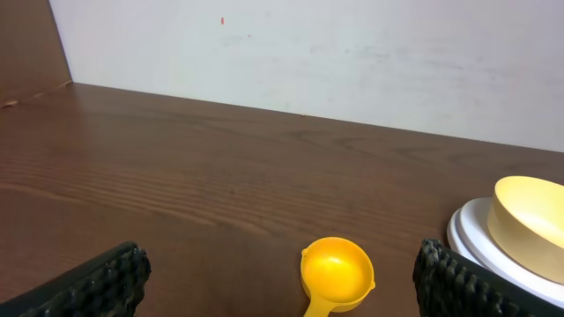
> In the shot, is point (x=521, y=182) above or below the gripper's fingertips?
above
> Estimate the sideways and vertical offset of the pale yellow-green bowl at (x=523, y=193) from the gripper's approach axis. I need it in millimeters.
267 mm to the right, 102 mm down
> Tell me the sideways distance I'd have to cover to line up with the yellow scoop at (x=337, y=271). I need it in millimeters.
51 mm to the right
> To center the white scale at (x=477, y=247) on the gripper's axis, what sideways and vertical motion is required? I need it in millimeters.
195 mm to the right, 135 mm down
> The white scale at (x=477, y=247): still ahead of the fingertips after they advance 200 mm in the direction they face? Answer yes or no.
no
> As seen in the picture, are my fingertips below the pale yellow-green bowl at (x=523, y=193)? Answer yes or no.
yes
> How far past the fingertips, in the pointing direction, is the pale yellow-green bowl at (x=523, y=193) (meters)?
approx. 0.197 m
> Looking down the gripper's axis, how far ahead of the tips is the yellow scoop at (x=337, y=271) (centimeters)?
approx. 12.9 cm
